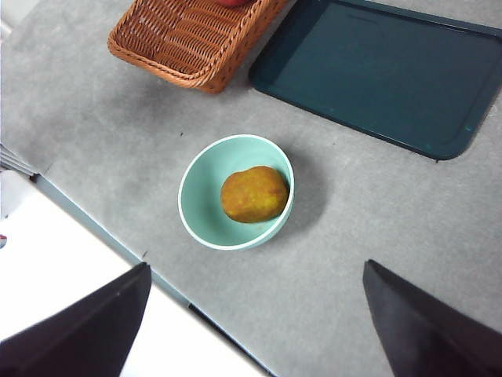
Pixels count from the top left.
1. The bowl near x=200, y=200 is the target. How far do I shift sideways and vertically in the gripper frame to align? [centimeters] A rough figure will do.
left by 6 and down by 8
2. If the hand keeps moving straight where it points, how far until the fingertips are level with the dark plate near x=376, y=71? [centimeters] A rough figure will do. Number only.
32
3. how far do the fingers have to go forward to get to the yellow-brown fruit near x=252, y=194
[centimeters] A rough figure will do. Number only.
22
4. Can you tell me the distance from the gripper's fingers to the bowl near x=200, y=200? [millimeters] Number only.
263
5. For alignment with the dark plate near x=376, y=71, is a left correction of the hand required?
No.
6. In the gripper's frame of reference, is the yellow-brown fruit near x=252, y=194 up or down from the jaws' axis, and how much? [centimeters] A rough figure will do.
down by 6
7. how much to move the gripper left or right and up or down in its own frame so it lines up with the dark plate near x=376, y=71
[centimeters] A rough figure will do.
right by 14 and up by 5
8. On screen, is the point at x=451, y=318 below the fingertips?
Yes.
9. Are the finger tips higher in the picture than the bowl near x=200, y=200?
No.
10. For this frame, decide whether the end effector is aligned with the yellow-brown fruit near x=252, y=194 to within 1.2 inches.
No.
